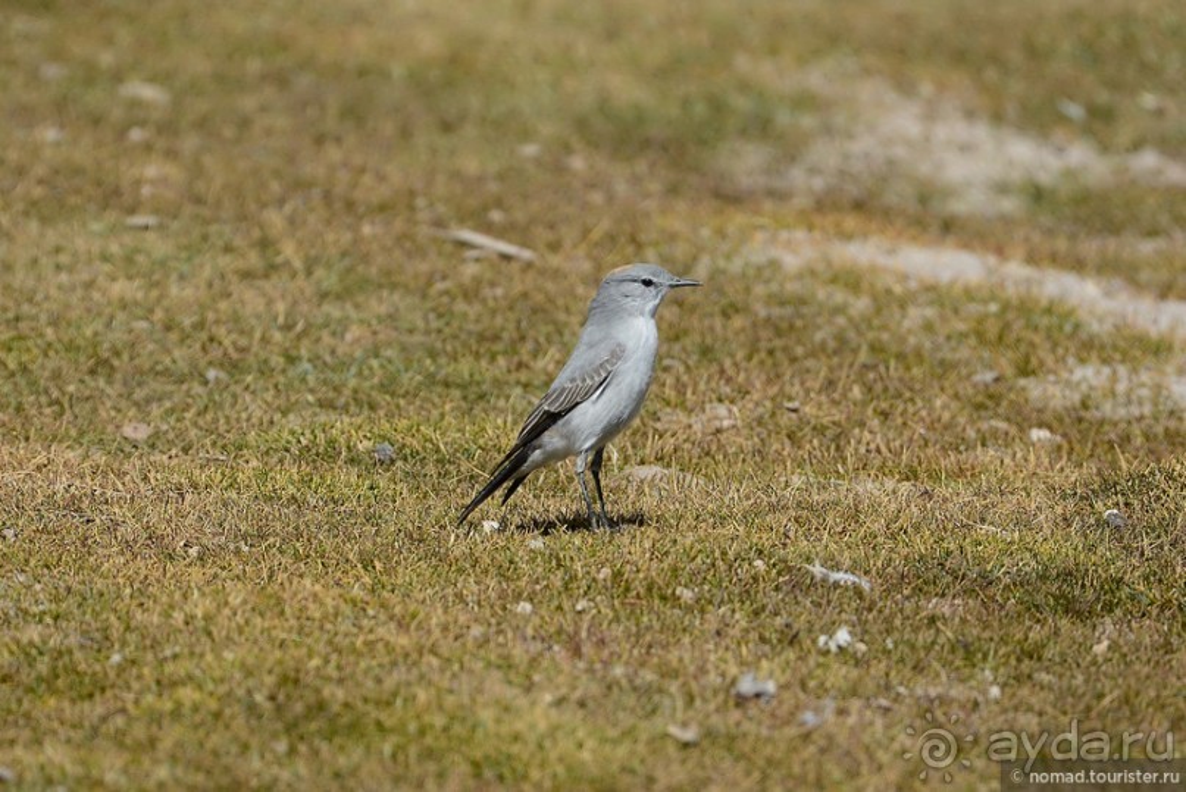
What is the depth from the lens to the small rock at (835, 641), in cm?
788.7
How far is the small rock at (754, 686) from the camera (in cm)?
729.3
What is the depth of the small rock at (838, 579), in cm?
859.4
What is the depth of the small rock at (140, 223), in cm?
1564.8
